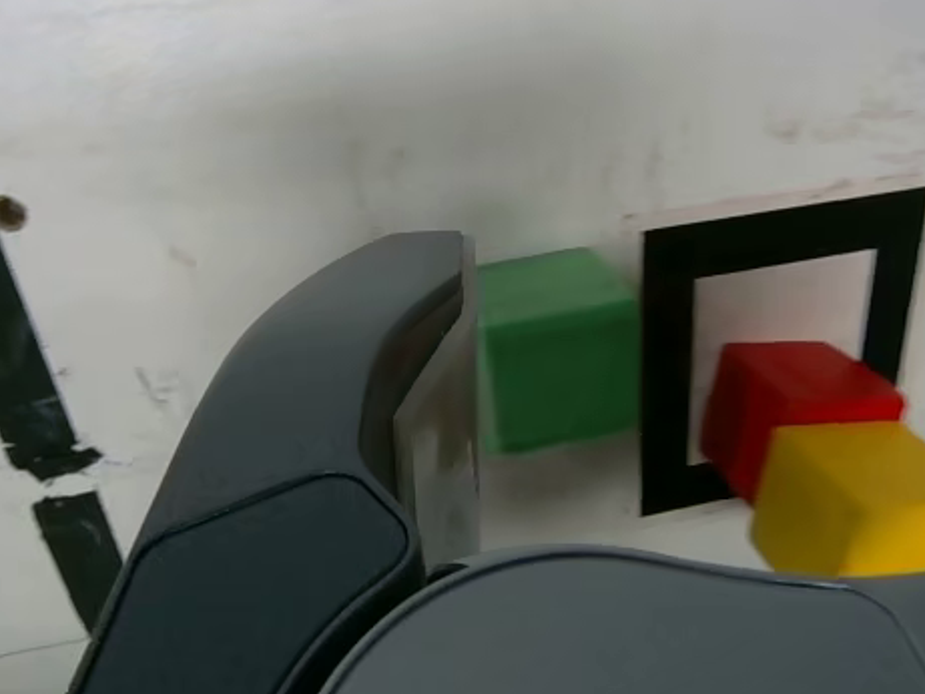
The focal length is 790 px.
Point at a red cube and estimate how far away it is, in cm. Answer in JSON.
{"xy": [797, 402], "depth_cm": 22.2}
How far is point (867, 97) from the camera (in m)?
0.227
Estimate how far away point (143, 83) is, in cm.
19.0
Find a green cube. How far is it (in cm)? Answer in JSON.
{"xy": [554, 348], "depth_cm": 19.6}
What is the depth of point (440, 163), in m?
0.212
